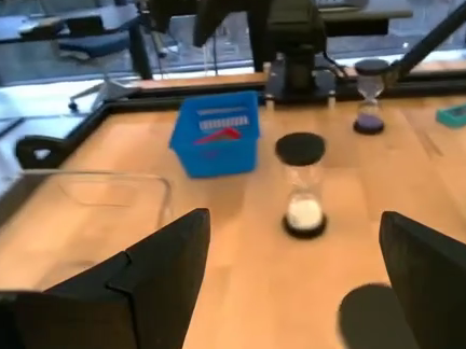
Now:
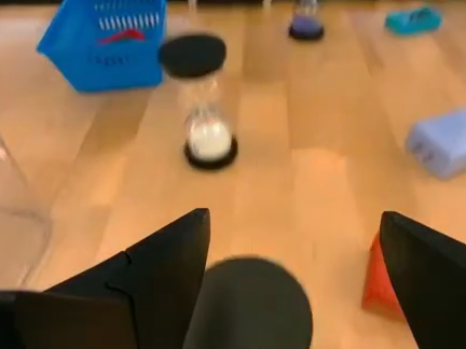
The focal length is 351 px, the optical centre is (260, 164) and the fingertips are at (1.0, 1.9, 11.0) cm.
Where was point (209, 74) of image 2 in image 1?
[315, 162]
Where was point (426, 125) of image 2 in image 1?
out of view
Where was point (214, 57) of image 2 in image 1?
[317, 150]
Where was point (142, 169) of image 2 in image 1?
[250, 238]
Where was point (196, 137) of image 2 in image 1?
[295, 211]
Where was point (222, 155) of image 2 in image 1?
[316, 226]
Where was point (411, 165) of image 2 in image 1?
out of view
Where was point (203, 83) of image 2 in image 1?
[306, 169]
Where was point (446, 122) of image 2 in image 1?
out of view
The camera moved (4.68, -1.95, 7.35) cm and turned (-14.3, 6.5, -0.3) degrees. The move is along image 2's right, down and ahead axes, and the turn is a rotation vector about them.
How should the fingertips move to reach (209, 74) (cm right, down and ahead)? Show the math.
Same point in image 1: (315, 162)
Lens distortion: small
Without the rotation = (315, 162) rotated by (14.3, -6.5, 0.3) degrees = (276, 73)
Disparity in x = 276 - 209 = 67 px
Pixels from centre = 276 - 260 = 16 px
Depth = (focal length × move right - pixels from centre × move ahead) / disparity = (351 × 4.68 - 16 × 7.35) / 67 = (1642.68 - 117.6) / 67 = 1525.08 / 67 = 22.8 cm
Right of the camera = (x - centre x) × depth / focal length = (209 - 260) × 22.8 / 351 = -3.3 cm
Down from the camera = (y - centre y) × depth / focal length = (74 - 164) × 22.8 / 351 = -5.8 cm
Offset = (right, down, depth) - fingertips = (-3.3, -5.8, 22.8) - (1.0, 1.9, 11.0) = (-4.3, -7.7, 11.8) cm
Between the fingers? no
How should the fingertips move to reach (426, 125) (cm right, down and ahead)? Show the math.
Same point in image 1: out of view, so can't triangulate
Depth by eye ≈ 28.4 cm
Right of the camera = (x - centre x) × depth / focal length = (426 - 260) × 28.4 / 351 = 13.4 cm
Down from the camera = (y - centre y) × depth / focal length = (125 - 164) × 28.4 / 351 = -3.2 cm
Offset = (right, down, depth) - fingertips = (13.4, -3.2, 28.4) - (1.0, 1.9, 11.0) = (12.4, -5.1, 17.4) cm
Between the fingers? no
